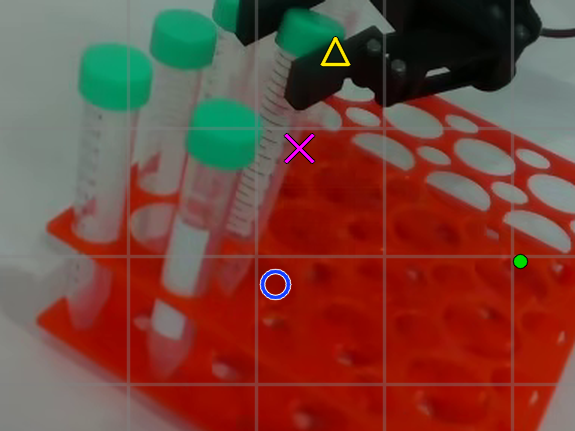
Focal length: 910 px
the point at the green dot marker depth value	37 centimeters
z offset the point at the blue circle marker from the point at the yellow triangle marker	5 centimeters
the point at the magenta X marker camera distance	38 centimeters
